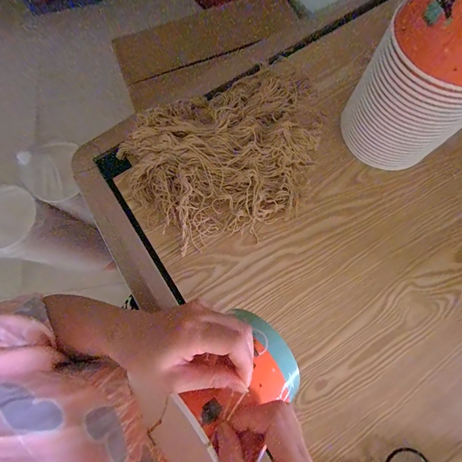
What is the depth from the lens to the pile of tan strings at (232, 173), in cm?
47.0
